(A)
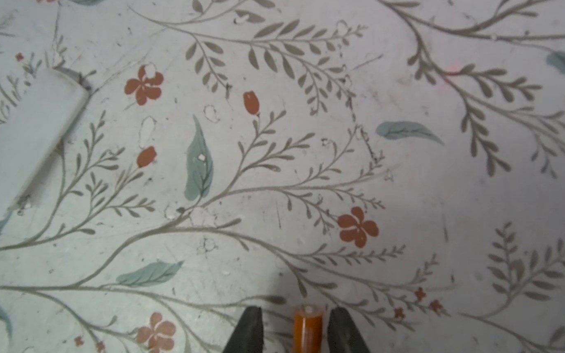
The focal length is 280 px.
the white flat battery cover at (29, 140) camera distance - 4.8 in
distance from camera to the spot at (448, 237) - 3.9 in
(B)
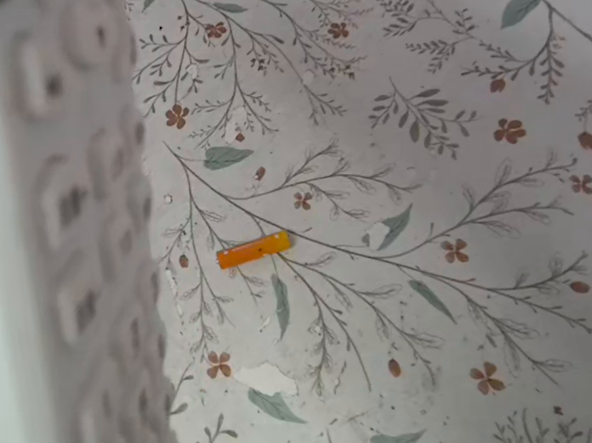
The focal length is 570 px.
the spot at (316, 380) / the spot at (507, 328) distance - 3.8 in
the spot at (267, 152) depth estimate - 14.5 in
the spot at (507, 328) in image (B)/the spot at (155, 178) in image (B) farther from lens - the spot at (155, 178) in image (B)
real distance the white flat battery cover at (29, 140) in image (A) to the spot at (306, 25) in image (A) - 4.9 in
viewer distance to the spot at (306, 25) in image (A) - 4.4 in
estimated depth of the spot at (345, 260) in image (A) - 4.1 in
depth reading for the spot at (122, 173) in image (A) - 4.8 in
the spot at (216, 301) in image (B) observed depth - 13.0 in
